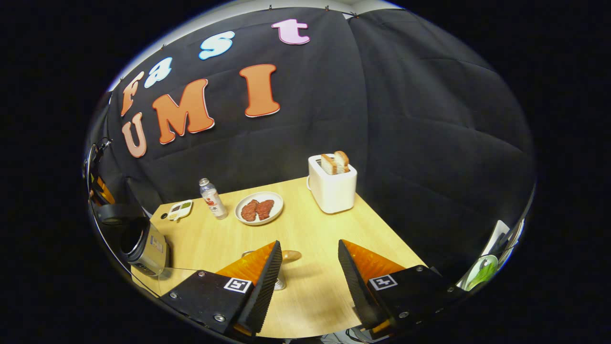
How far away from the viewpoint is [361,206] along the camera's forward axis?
0.536 m

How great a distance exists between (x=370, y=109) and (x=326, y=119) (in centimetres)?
26.2

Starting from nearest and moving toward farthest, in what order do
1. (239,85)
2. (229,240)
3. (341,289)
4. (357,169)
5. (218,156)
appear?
(341,289) < (229,240) < (239,85) < (218,156) < (357,169)

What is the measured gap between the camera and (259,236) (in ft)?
1.488

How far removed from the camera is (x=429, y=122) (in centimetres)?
42.7

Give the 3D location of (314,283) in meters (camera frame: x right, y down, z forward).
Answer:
(0.020, 0.293, 0.280)

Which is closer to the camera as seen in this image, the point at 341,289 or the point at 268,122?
the point at 341,289

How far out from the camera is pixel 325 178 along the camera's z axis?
0.460 m

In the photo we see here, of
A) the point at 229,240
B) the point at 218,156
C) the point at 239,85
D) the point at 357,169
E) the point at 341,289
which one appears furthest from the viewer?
the point at 357,169

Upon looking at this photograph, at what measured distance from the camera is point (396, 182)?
0.698 metres

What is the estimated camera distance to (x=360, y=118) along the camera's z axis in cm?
76.2

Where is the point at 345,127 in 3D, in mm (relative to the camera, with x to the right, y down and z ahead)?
(212, -291, 772)

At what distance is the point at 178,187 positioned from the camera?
2.193 ft

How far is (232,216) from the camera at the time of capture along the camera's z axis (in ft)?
1.840

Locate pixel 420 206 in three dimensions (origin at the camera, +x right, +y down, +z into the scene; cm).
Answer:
(54.7, 17.0, 56.8)

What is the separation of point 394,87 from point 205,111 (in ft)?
2.931

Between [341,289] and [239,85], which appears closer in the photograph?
[341,289]

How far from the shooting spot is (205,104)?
53.0 cm

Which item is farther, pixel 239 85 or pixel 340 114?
pixel 340 114

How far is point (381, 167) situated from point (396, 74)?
0.577m

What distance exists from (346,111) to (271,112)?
1.262 feet

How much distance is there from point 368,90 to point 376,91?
0.061 meters

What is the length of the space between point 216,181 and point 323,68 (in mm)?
870
